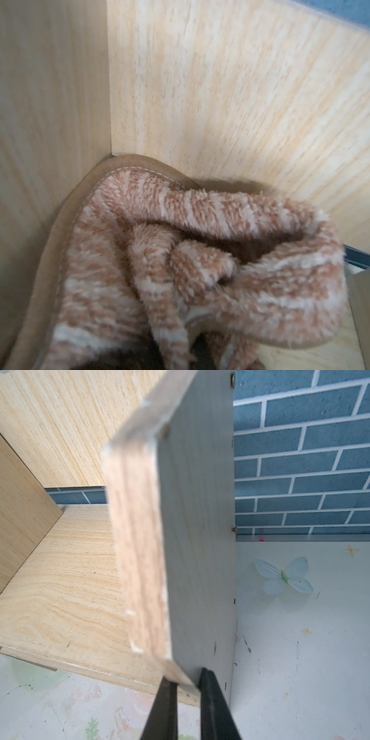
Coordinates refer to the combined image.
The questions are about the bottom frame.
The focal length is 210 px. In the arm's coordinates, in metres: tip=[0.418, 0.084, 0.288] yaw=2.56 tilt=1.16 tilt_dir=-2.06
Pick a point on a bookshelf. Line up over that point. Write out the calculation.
Bookshelf: at (64, 568)
Going straight down, the gripper lands at: (183, 679)
Gap right in the picture ≈ -0.122 m
Gap up in the picture ≈ 0.098 m
Picture right, in the arm's axes = (cos(yaw), sin(yaw)) = (cos(2.56), sin(2.56)) = (-0.836, 0.549)
Picture up, in the arm's axes = (-sin(yaw), cos(yaw)) = (-0.549, -0.836)
Move = gap right * picture right + gap up * picture up = -0.122 * (-0.836, 0.549) + 0.098 * (-0.549, -0.836) = (0.048, -0.149) m
Target = tip + move = (0.418, 0.084) + (0.048, -0.149) = (0.466, -0.065) m
Length of the move = sqrt(0.048^2 + (-0.149)^2) = 0.157 m
Lined up before moving (within 0.02 m)? 0.157 >= 0.02, so no
